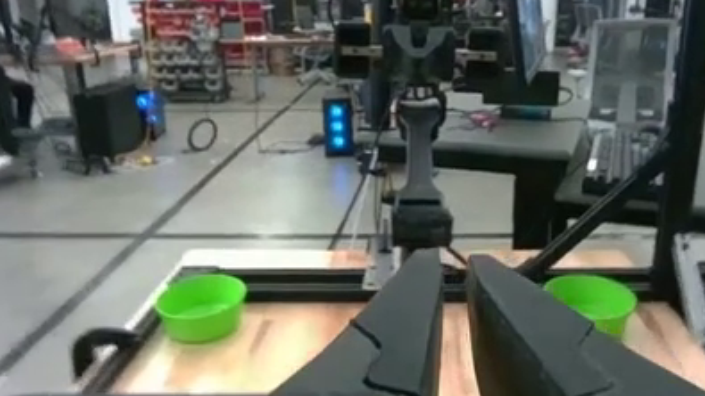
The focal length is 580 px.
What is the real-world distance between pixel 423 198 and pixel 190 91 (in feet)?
11.657

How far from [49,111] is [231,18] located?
128.7cm

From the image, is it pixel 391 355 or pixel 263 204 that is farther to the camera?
pixel 263 204

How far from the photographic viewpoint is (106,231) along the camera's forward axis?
2730 millimetres

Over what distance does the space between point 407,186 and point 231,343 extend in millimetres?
309

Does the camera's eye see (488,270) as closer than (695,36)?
Yes

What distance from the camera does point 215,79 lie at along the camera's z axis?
404.4cm

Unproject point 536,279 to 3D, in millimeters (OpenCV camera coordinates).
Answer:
(252, 111, 777)

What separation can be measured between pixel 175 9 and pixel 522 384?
4.176m

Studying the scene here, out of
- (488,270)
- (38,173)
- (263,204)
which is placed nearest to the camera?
(488,270)

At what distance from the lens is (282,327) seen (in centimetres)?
71.4

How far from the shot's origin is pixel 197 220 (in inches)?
106.80

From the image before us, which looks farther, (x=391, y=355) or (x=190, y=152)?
(x=190, y=152)

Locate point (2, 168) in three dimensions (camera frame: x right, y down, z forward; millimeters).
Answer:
(-1943, -169, 3372)

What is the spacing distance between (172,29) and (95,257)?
1959 millimetres

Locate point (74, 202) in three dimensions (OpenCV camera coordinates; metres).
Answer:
(-1.398, 0.018, 3.038)

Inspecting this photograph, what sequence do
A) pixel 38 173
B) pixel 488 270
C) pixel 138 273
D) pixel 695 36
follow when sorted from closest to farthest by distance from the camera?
pixel 488 270, pixel 695 36, pixel 138 273, pixel 38 173

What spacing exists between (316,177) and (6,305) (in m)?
1.472

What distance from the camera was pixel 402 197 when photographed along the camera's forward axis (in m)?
0.809

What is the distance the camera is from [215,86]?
405.7cm

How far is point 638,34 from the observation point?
2.429 m

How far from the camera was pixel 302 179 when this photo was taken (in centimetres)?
307.3

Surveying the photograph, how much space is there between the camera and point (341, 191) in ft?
9.560
